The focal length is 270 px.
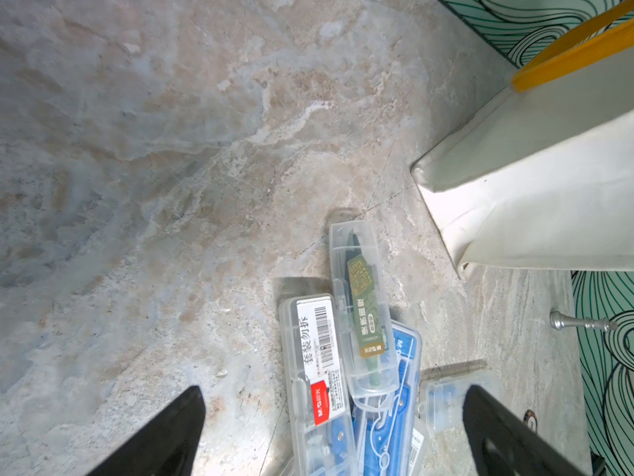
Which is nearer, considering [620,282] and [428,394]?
[428,394]

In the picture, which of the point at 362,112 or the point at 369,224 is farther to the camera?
the point at 362,112

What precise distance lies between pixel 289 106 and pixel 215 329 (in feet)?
0.569

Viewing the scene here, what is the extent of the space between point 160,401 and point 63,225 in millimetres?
106

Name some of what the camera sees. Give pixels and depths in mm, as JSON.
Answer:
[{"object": "off-white canvas bag", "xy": [576, 185], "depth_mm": 215}, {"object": "cases", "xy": [320, 362], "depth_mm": 190}]

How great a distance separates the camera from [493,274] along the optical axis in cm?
36.1

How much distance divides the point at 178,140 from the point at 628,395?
848mm

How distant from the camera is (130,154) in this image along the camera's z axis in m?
0.170

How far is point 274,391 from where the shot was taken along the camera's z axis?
0.196m

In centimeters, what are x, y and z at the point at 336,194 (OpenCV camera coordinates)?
(1.8, -3.7, 24.3)

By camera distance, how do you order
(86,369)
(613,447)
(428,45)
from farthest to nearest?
(613,447) > (428,45) > (86,369)

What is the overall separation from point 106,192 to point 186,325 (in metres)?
0.086

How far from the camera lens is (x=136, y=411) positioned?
6.11 inches

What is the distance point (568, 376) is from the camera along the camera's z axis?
0.460 meters

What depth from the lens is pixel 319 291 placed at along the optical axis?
22.4 centimetres

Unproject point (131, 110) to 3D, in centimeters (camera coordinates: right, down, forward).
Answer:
(-11.3, -7.3, 17.3)

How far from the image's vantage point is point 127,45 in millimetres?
177

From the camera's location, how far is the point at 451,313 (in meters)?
0.305
